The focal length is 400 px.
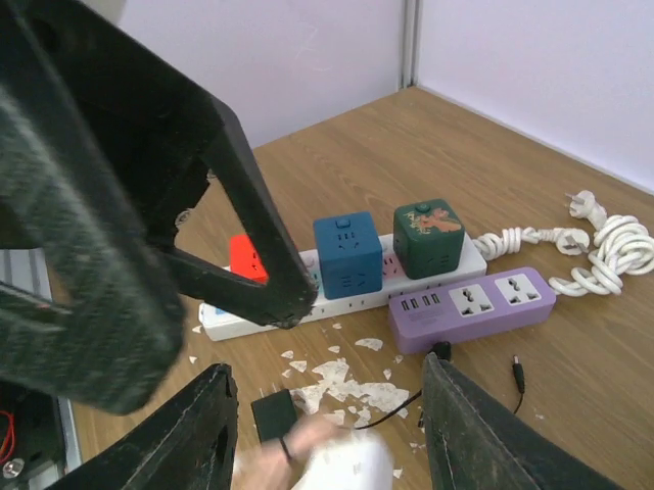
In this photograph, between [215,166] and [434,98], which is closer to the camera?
[215,166]

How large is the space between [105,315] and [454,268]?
0.391 metres

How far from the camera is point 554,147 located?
0.633 m

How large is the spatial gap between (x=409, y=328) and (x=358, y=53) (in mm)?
576

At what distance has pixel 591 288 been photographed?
1.288 feet

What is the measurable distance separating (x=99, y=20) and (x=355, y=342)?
1.157ft

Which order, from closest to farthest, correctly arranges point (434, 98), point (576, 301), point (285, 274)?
point (285, 274)
point (576, 301)
point (434, 98)

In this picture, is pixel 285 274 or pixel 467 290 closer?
pixel 285 274

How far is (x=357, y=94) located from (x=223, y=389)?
2.601ft

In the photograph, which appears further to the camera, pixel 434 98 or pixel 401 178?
pixel 434 98

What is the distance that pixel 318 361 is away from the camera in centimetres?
38.9

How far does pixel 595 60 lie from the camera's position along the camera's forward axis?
0.526 m

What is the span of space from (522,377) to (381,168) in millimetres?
357

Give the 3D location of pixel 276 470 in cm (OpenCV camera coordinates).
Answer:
(-4.0, 17.0, 30.2)

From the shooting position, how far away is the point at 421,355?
1.261 feet

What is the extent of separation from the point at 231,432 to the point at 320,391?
11.57 inches

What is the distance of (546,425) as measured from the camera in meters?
0.330

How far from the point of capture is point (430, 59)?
0.773 meters

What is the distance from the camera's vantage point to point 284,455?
0.306 m

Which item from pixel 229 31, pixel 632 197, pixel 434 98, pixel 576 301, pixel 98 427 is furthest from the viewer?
pixel 434 98

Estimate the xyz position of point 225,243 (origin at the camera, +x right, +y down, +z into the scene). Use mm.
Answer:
(-134, -4, 520)

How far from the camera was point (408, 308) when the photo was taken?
0.388 metres

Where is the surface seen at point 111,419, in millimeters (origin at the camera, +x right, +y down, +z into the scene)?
(-200, 160, 366)
